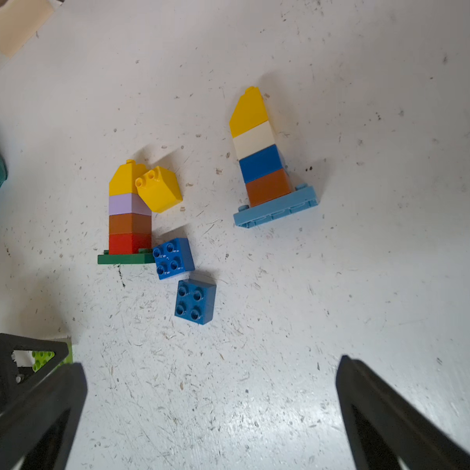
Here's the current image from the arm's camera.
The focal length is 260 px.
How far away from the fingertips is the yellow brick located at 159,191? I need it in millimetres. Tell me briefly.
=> Roughly 194 millimetres.
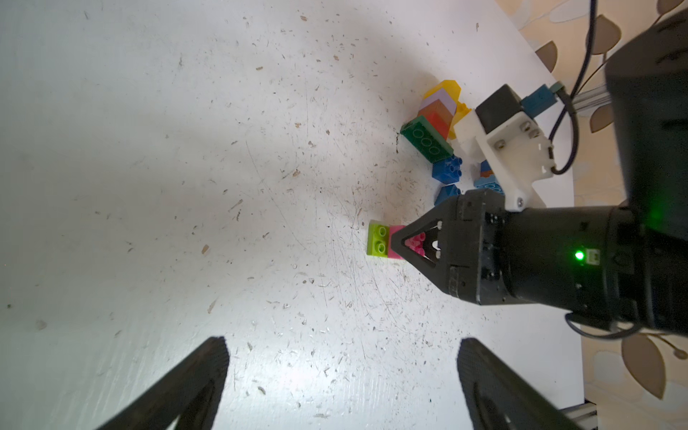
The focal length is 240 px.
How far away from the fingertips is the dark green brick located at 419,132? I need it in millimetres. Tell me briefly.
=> Roughly 259 millimetres.
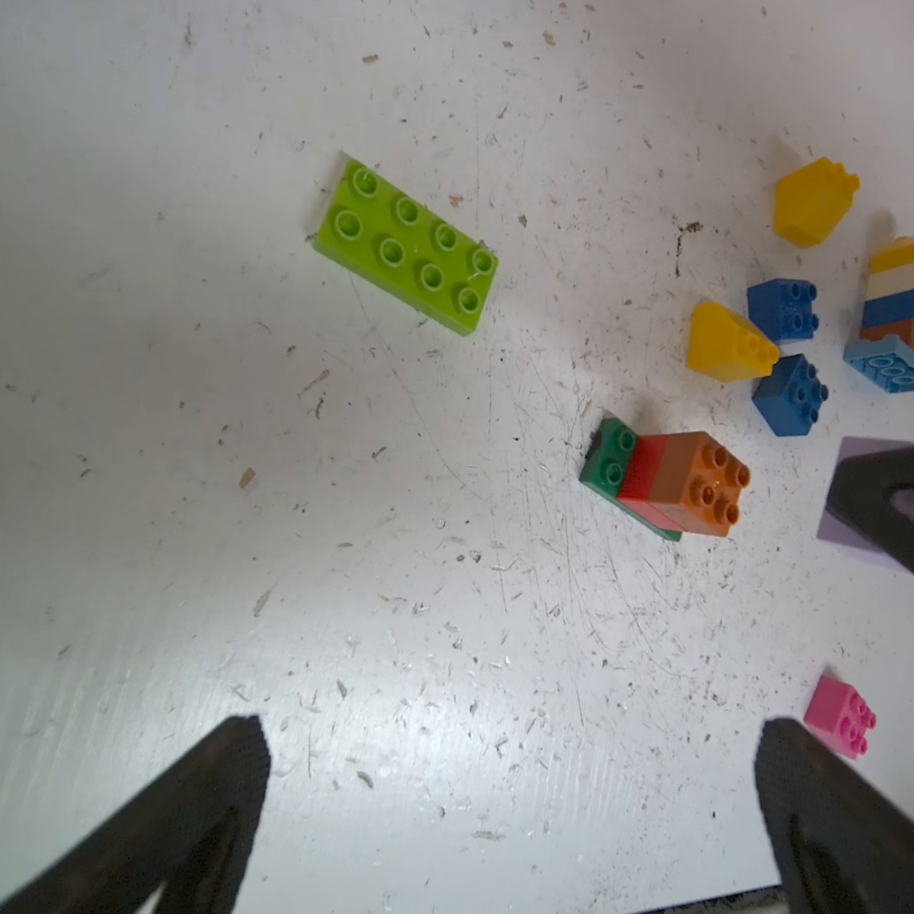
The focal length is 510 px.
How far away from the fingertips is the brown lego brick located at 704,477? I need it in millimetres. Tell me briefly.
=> Roughly 142 millimetres.
